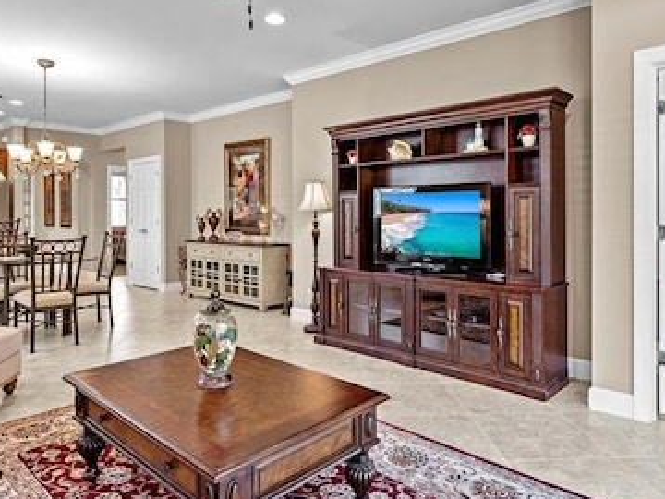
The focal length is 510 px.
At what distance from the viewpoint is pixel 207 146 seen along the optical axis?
765 centimetres

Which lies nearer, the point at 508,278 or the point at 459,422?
the point at 459,422

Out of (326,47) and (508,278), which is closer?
(508,278)

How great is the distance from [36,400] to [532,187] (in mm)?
3625

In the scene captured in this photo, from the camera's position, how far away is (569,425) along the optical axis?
3.03 meters

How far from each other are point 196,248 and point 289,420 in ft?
18.2

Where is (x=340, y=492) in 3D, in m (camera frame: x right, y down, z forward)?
(0.04, 1.05, 2.33)

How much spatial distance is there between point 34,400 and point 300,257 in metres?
3.02

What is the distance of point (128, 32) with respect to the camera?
423cm

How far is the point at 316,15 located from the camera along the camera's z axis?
391cm

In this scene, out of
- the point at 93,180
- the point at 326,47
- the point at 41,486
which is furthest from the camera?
the point at 93,180

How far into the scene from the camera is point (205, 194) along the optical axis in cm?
782

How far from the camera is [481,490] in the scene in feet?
7.70

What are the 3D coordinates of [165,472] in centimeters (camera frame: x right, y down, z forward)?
(-58, 76, 182)

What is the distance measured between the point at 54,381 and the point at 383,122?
10.6 ft

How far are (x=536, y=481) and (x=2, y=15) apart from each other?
4722mm

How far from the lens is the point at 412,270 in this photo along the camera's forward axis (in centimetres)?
426

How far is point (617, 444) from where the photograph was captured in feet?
9.14

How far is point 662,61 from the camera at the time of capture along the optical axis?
284 cm

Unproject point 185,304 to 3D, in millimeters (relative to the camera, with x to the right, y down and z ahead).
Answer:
(-1962, 701, 6891)

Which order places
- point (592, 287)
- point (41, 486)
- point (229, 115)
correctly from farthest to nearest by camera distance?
point (229, 115) → point (592, 287) → point (41, 486)

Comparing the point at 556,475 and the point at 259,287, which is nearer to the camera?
the point at 556,475

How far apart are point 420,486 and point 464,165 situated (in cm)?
265
